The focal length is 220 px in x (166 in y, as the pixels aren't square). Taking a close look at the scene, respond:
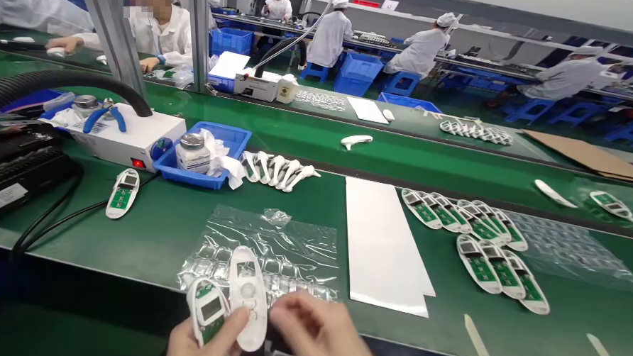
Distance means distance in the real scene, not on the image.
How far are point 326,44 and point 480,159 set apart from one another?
9.165 feet

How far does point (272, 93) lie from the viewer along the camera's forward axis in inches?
29.38

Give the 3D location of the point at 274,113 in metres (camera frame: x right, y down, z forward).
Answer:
(-0.166, -0.344, 0.831)

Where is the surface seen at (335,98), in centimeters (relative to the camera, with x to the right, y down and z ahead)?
(8.8, -47.9, 97.5)

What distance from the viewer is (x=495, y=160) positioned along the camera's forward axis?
888mm

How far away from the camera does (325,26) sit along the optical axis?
2.436m

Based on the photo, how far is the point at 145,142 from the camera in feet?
1.100

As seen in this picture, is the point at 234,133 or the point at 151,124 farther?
the point at 234,133

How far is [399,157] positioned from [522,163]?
52.5 cm

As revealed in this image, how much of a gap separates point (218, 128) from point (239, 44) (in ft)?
9.338

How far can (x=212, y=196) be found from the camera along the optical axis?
42.2 cm

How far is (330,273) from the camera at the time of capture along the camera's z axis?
401 millimetres

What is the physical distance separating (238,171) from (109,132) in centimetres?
25.3

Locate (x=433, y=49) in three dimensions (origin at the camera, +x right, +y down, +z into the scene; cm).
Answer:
(152.8, -225.3, 290.5)

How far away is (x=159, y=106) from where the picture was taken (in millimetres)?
1068

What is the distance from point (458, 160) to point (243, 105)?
0.783 meters

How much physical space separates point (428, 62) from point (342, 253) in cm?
363.8

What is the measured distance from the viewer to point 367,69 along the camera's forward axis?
2698 mm

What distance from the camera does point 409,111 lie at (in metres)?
1.116
